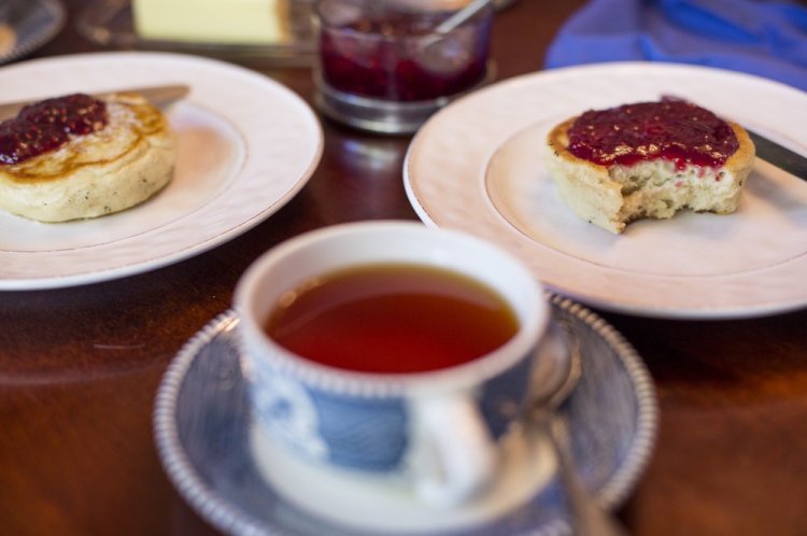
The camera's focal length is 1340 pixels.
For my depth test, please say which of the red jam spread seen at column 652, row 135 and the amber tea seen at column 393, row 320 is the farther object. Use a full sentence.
Given the red jam spread seen at column 652, row 135 and the amber tea seen at column 393, row 320, the farther one from the lens is the red jam spread.

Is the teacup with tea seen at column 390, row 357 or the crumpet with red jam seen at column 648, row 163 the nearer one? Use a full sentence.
Of the teacup with tea seen at column 390, row 357 and the crumpet with red jam seen at column 648, row 163, the camera is closer to the teacup with tea.

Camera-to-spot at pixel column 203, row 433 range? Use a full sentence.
The spot at pixel column 203, row 433 lies at roughly 0.381 m from the camera.

